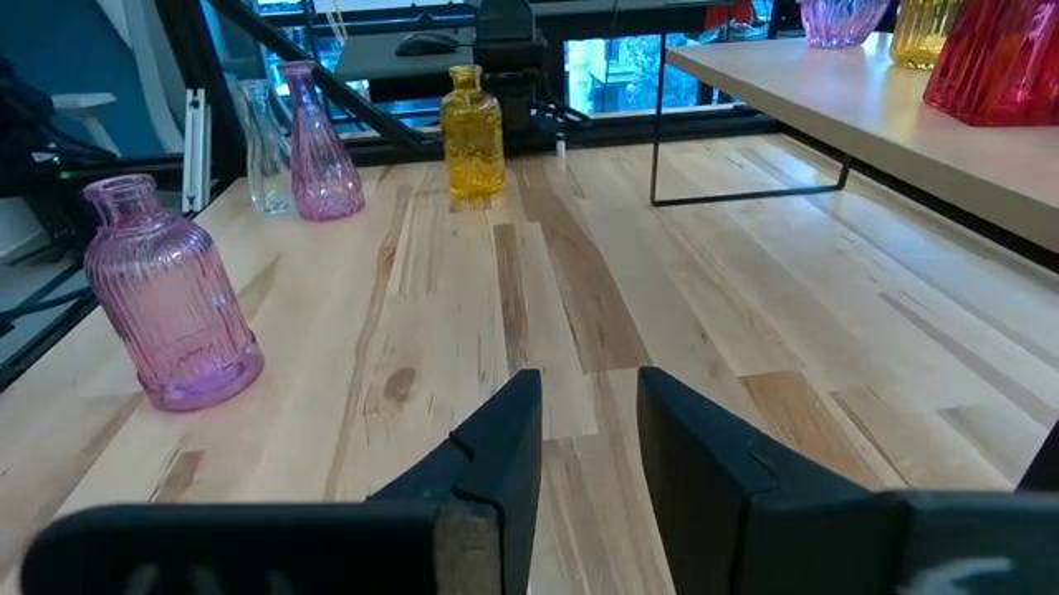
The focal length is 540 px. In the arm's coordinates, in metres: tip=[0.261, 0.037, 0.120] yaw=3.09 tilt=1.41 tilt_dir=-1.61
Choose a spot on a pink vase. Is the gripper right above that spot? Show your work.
Pink vase: at (156, 273)
Going straight down, the gripper lands: below the image
Offset right in the image ≈ -0.211 m
Offset up in the image ≈ 0.159 m
Image right, in the arm's axes = (cos(yaw), sin(yaw)) = (cos(3.09), sin(3.09)) = (-0.999, 0.052)
Image up, in the arm's axes = (-sin(yaw), cos(yaw)) = (-0.052, -0.999)
Move = offset right · image right + offset up · image up = -0.211 · (-0.999, 0.052) + 0.159 · (-0.052, -0.999) = (0.203, -0.170) m
New position = tip + move = (0.261, 0.037) + (0.203, -0.170) = (0.464, -0.133) m
Distance to move = √(0.203² + (-0.170)²) = 0.265 m
Lined up (within 0.02 m)? 0.265 ≥ 0.02, so no
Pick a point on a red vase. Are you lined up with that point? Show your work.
Red vase: at (995, 80)
Going straight down, the gripper lands: below the image
Offset right in the image ≈ 0.178 m
Offset up in the image ≈ 0.147 m
Image right, in the arm's axes = (cos(yaw), sin(yaw)) = (cos(3.09), sin(3.09)) = (-0.999, 0.052)
Image up, in the arm's axes = (-sin(yaw), cos(yaw)) = (-0.052, -0.999)
Move = offset right · image right + offset up · image up = 0.178 · (-0.999, 0.052) + 0.147 · (-0.052, -0.999) = (-0.185, -0.138) m
New position = tip + move = (0.261, 0.037) + (-0.185, -0.138) = (0.076, -0.101) m
Distance to move = √((-0.185)² + (-0.138)²) = 0.231 m
Lined up (within 0.02 m)? 0.231 ≥ 0.02, so no
